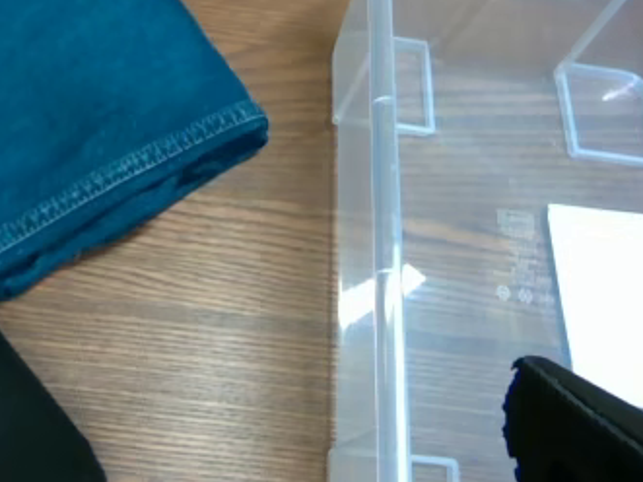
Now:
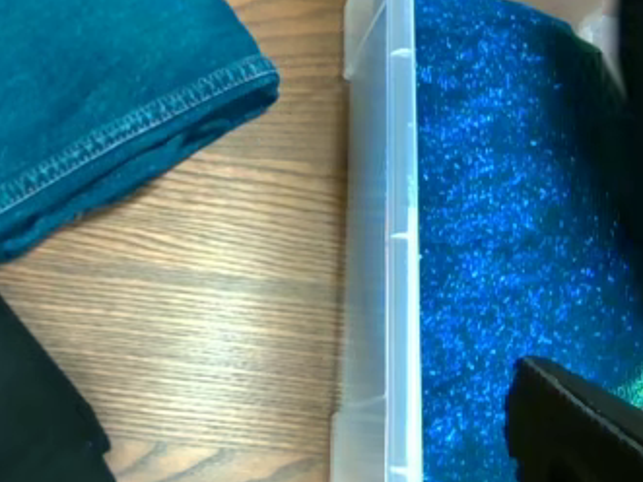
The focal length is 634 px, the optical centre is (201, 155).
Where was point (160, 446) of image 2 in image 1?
[155, 481]
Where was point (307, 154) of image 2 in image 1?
[297, 195]
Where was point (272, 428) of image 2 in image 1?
[265, 463]
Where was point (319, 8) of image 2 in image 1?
[306, 57]
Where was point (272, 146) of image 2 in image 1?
[264, 188]
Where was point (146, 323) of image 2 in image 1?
[141, 359]
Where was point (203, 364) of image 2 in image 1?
[196, 399]
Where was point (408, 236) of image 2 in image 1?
[394, 271]
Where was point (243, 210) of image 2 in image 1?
[236, 249]
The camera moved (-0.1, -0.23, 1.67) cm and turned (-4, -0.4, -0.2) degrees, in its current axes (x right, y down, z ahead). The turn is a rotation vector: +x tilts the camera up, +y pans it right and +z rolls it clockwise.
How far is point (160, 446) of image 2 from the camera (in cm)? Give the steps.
In image 1: (155, 481)
Lens distortion: small
Without the rotation = (155, 481) rotated by (4, 0.4, 0.2) degrees = (160, 427)
Parallax in y = 427 - 446 = -19 px
Pixels from centre = 427 - 155 = 272 px
Depth = (focal length * move down - pixels from centre * move ahead) / parallax = (634 * (-0.23) - 272 * 1.67) / (-19) = (-145.82 - 454.24) / (-19) = -600.06 / (-19) = 31.6 cm
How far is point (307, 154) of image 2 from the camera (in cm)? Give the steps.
In image 1: (297, 195)
Lens distortion: small
Without the rotation = (297, 195) rotated by (4, 0.4, 0.2) degrees = (301, 151)
Parallax in x = 301 - 307 = -6 px, too small to triangulate
Depth by eye ≈ 39.1 cm
